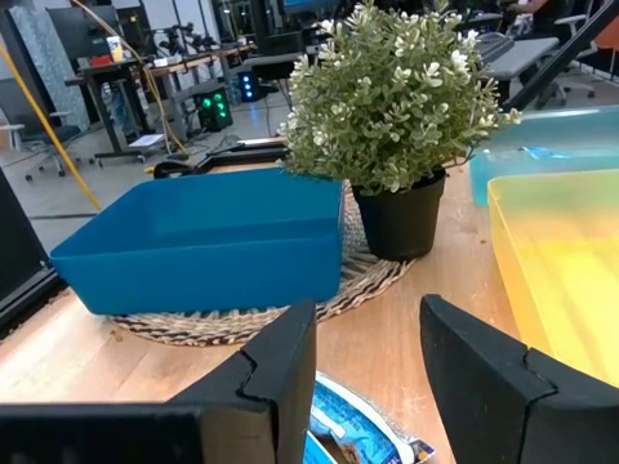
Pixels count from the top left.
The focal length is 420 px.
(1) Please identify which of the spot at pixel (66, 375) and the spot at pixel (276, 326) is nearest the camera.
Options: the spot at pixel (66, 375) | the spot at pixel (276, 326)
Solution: the spot at pixel (276, 326)
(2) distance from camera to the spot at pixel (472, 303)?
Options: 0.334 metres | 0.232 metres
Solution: 0.334 metres
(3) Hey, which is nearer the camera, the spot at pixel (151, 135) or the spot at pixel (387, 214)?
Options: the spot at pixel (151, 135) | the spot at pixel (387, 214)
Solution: the spot at pixel (387, 214)
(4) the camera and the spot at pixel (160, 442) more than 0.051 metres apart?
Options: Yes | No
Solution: No
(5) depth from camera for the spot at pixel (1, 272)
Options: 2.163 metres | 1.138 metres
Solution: 2.163 metres
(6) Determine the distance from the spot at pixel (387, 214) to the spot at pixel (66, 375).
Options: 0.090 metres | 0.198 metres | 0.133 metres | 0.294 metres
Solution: 0.294 metres
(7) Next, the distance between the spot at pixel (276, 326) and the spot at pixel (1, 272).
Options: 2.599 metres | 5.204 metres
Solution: 2.599 metres
